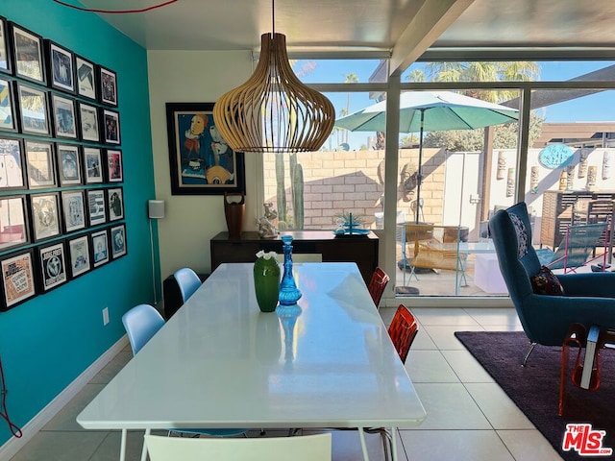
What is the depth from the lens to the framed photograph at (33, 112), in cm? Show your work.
Edges: (29, 86), (34, 134)
Physical span parallel to the image plane ≈ 26.6 cm
Span in the image = √((34 − 29)² + (134 − 86)²) = 48 px
Focal length ≈ 400 px
Depth = focal length × physical span ÷ span in the image = 400 × 26.6 ÷ 48 = 221.7 cm
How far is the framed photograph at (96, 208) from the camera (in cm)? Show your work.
Edges: (95, 190), (98, 224)
Physical span parallel to the image plane ≈ 25.1 cm
Span in the image = √((98 − 95)² + (224 − 190)²) = 34 px
Depth = focal length × physical span ÷ span in the image = 400 × 25.1 ÷ 34 = 295.3 cm
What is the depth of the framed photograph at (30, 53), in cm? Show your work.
Edges: (12, 23), (45, 83)
Physical span parallel to the image plane ≈ 37.0 cm
Span in the image = √((45 − 12)² + (83 − 23)²) = 68 px
Depth = focal length × physical span ÷ span in the image = 400 × 37.0 ÷ 68 = 217.6 cm
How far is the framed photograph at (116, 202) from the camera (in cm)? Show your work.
Edges: (114, 188), (117, 220)
Physical span parallel to the image plane ≈ 25.4 cm
Span in the image = √((117 − 114)² + (220 − 188)²) = 32 px
Depth = focal length × physical span ÷ span in the image = 400 × 25.4 ÷ 32 = 317.5 cm
